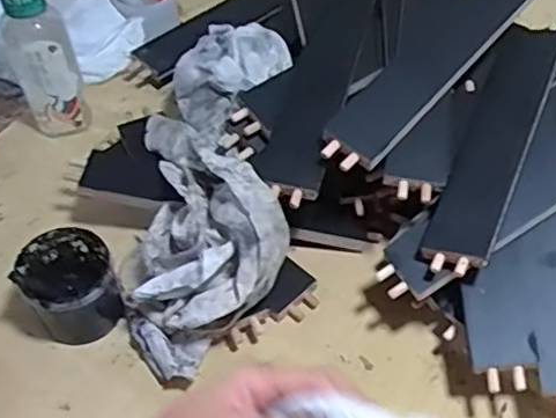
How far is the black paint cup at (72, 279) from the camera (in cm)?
59.7
